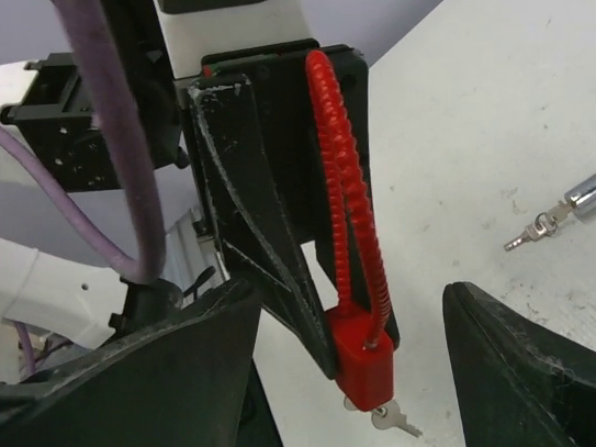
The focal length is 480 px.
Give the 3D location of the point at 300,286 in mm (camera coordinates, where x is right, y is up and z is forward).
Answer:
(1, -25, 188)

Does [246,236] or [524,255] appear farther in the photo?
[524,255]

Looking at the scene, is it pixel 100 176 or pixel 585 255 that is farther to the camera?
pixel 585 255

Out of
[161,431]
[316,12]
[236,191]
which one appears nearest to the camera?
[161,431]

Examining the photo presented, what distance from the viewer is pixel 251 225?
0.188 m

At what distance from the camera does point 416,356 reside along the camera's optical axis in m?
0.417

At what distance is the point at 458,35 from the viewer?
61.4cm

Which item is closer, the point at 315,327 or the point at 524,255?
the point at 315,327

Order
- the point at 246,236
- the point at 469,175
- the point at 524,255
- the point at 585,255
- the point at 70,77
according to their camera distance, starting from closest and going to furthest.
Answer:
1. the point at 246,236
2. the point at 70,77
3. the point at 585,255
4. the point at 524,255
5. the point at 469,175

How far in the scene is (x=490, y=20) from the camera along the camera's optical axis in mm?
592

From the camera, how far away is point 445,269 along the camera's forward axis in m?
0.445

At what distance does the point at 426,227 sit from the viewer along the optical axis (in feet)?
1.594

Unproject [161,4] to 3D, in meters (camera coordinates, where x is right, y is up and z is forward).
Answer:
(-0.047, 0.077, 0.177)

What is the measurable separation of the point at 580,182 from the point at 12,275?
0.486 metres

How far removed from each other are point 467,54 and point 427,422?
1.457ft

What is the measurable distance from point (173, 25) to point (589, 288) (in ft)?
1.136

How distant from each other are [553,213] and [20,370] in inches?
32.19

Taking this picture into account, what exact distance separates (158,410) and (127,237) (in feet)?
2.435

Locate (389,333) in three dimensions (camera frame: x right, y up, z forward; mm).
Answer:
(37, -44, 187)

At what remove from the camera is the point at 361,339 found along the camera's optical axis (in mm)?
181

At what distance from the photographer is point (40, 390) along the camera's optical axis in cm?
6.9

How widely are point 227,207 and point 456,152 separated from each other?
1.226 feet

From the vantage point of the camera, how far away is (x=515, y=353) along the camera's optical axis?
0.084 metres
